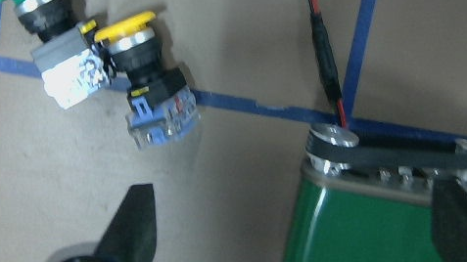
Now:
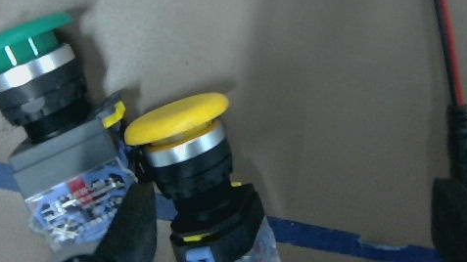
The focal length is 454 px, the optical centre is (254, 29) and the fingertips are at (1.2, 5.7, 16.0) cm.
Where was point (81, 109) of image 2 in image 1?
[69, 24]
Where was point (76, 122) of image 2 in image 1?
[65, 30]
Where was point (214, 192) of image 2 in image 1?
[148, 67]
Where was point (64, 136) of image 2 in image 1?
[58, 37]
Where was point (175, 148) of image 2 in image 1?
[123, 41]
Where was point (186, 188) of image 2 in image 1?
[130, 64]
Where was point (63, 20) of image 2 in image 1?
out of view
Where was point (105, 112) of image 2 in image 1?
[81, 24]
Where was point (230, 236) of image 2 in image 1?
[156, 90]
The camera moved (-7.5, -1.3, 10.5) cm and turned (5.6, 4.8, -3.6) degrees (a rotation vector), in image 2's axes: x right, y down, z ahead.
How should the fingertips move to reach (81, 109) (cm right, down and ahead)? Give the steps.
Same point in image 1: (69, 24)
Lens distortion: small
With the camera's turn undone = (69, 24) rotated by (-5.6, -4.8, 3.6) degrees = (22, 56)
Shift in x = 22 - 81 = -59 px
Pixels from centre = 22 - 254 = -232 px
Depth = (focal length * move right - pixels from centre * move ahead) / shift = (454 * (-7.5) - (-232) * 10.5) / (-59) = (-3405 - (-2436)) / (-59) = -969 / (-59) = 16.4 cm
Right of the camera = (x - centre x) * depth / focal length = (81 - 254) * 16.4 / 454 = -6.2 cm
Down from the camera = (y - centre y) * depth / focal length = (109 - 29) * 16.4 / 454 = 2.9 cm
Offset = (right, down, depth) - fingertips = (-6.2, 2.9, 16.4) - (1.2, 5.7, 16.0) = (-7.4, -2.8, 0.4) cm
Between the fingers? no
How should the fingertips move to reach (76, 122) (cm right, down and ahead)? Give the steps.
Same point in image 1: (65, 30)
Lens distortion: small
With the camera's turn undone = (65, 30) rotated by (-5.6, -4.8, 3.6) degrees = (17, 62)
Shift in y = 62 - 122 = -60 px
Pixels from centre = 62 - 29 = 33 px
Depth = (focal length * move down - pixels from centre * move ahead) / shift = (454 * (-1.3) - 33 * 10.5) / (-60) = (-590.2 - 346.5) / (-60) = -936.7 / (-60) = 15.6 cm
Right of the camera = (x - centre x) * depth / focal length = (76 - 254) * 15.6 / 454 = -6.1 cm
Down from the camera = (y - centre y) * depth / focal length = (122 - 29) * 15.6 / 454 = 3.2 cm
Offset = (right, down, depth) - fingertips = (-6.1, 3.2, 15.6) - (1.2, 5.7, 16.0) = (-7.3, -2.5, -0.4) cm
Between the fingers? no
